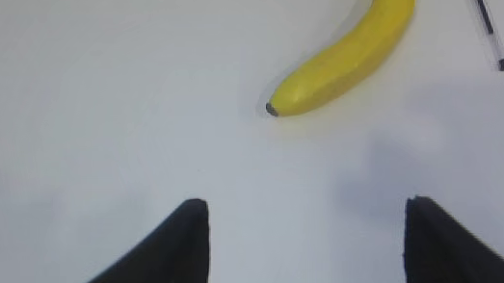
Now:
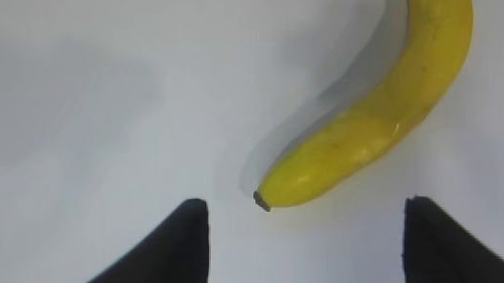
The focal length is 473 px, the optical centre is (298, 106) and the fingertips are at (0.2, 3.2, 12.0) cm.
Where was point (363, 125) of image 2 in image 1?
[346, 54]
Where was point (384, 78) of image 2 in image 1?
[355, 24]
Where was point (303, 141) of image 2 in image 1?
[300, 68]
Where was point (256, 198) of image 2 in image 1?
[268, 108]
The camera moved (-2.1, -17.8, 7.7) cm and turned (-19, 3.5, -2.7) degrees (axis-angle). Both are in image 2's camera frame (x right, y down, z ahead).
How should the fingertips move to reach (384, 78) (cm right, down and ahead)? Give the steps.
Same point in image 1: (355, 24)
Lens distortion: small
Without the rotation = (355, 24) rotated by (19, -3.5, 2.7) degrees = (339, -151)
Parallax in y = -151 - 78 = -229 px
Pixels from centre = -151 - 106 = -257 px
Depth = (focal length × move down - pixels from centre × move ahead) / parallax = (473 × (-17.8) - (-257) × 7.7) / (-229) = (-8419.4 - (-1978.9)) / (-229) = -6440.5 / (-229) = 28.1 cm
Right of the camera = (x - centre x) × depth / focal length = (384 - 298) × 28.1 / 473 = 5.1 cm
Down from the camera = (y - centre y) × depth / focal length = (78 - 106) × 28.1 / 473 = -1.7 cm
Offset = (right, down, depth) - fingertips = (5.1, -1.7, 28.1) - (0.2, 3.2, 12.0) = (4.9, -4.9, 16.1) cm
Between the fingers? no
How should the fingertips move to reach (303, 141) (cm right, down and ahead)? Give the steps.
Same point in image 1: (300, 68)
Lens distortion: small
Without the rotation = (300, 68) rotated by (19, -3.5, 2.7) degrees = (276, -101)
Parallax in y = -101 - 141 = -242 px
Pixels from centre = -101 - 106 = -207 px
Depth = (focal length × move down - pixels from centre × move ahead) / parallax = (473 × (-17.8) - (-207) × 7.7) / (-242) = (-8419.4 - (-1593.9)) / (-242) = -6825.5 / (-242) = 28.2 cm
Right of the camera = (x - centre x) × depth / focal length = (303 - 298) × 28.2 / 473 = 0.3 cm
Down from the camera = (y - centre y) × depth / focal length = (141 - 106) × 28.2 / 473 = 2.1 cm
Offset = (right, down, depth) - fingertips = (0.3, 2.1, 28.2) - (0.2, 3.2, 12.0) = (0.1, -1.1, 16.2) cm
Between the fingers? no
